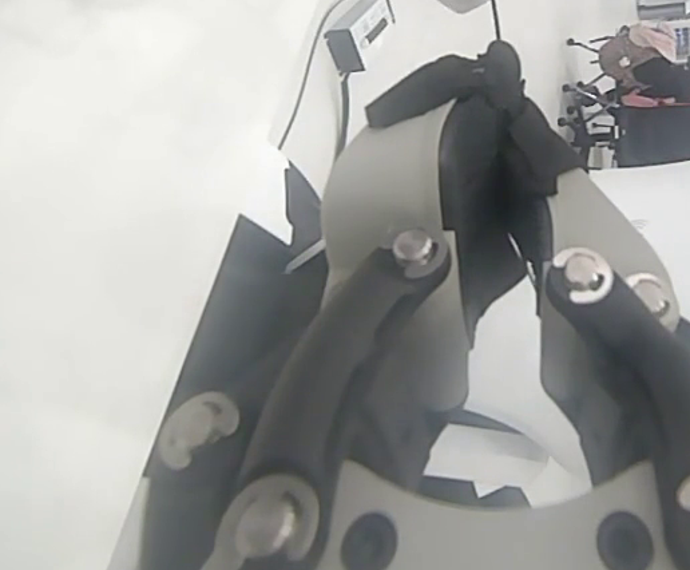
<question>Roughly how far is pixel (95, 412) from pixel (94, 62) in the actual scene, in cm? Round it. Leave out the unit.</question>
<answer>18</answer>
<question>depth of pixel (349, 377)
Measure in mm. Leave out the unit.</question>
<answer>80</answer>
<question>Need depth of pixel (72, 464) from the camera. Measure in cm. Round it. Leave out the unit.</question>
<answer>37</answer>
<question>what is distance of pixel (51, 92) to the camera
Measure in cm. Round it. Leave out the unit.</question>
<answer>32</answer>
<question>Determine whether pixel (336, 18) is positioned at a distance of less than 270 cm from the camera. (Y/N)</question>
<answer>Y</answer>
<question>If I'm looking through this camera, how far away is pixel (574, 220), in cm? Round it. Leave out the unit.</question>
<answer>9</answer>
